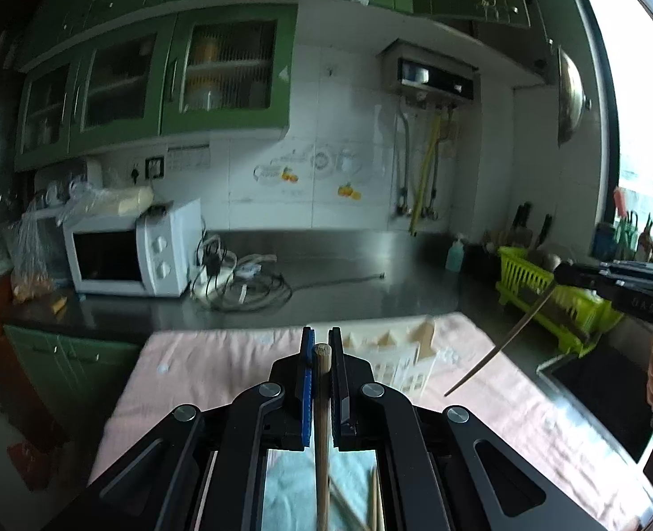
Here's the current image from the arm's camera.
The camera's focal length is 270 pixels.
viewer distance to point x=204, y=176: 941 millimeters
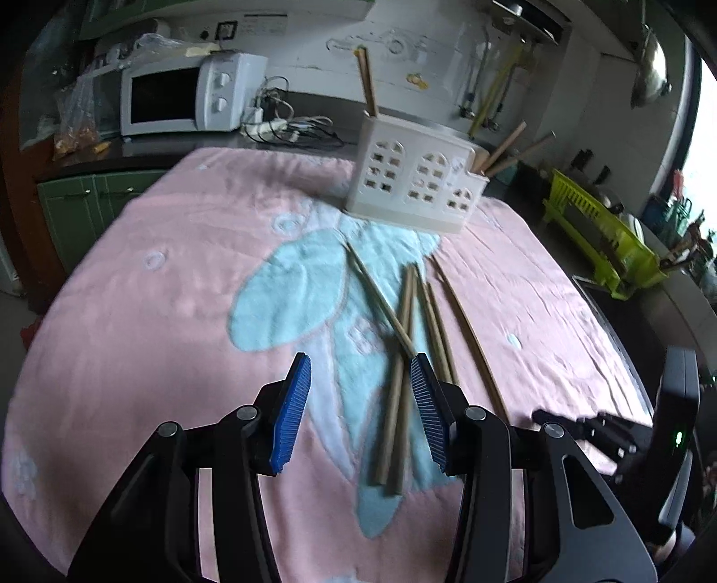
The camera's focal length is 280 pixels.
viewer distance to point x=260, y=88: 718 millimeters
